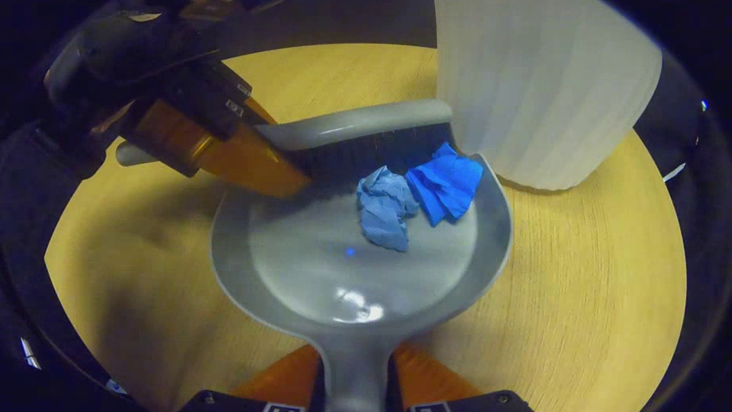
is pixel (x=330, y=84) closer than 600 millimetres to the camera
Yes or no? Yes
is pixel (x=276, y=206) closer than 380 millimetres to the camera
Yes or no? Yes
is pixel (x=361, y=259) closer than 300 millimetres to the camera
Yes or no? Yes
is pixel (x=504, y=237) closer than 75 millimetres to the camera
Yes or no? No
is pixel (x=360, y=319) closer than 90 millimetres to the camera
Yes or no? No
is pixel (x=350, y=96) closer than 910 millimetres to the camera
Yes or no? Yes
